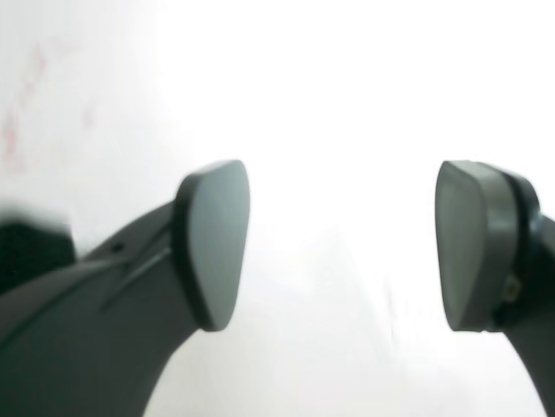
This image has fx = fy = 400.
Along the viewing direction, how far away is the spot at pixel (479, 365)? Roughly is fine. 16 centimeters
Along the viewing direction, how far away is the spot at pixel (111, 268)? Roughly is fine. 8 centimeters
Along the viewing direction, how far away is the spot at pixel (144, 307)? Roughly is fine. 8 centimeters
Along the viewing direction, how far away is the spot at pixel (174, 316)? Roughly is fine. 9 centimeters
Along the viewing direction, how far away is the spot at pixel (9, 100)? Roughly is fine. 41 centimeters
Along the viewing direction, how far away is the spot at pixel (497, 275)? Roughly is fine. 7 centimeters
